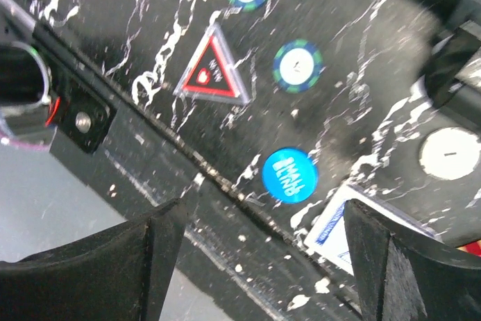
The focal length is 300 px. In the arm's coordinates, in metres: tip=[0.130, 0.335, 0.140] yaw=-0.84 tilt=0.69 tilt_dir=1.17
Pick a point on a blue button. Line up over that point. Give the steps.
Blue button: at (289, 170)
Going straight down, the gripper lands at: (315, 155)
Error right in the image ≈ -0.022 m
Error up in the image ≈ -0.014 m
Image right, in the arm's axes = (cos(yaw), sin(yaw)) = (cos(-0.84), sin(-0.84)) = (0.667, -0.745)
Image up, in the arm's axes = (-sin(yaw), cos(yaw)) = (0.745, 0.667)
Move = error right · image right + error up · image up = -0.022 · (0.667, -0.745) + (-0.014) · (0.745, 0.667) = (-0.025, 0.007) m
Target = tip + move = (0.130, 0.335) + (-0.025, 0.007) = (0.105, 0.342) m
Length of the move = √((-0.025)² + 0.007²) = 0.026 m
Lined up to begin with (within 0.02 m)? 0.026 ≥ 0.02, so no
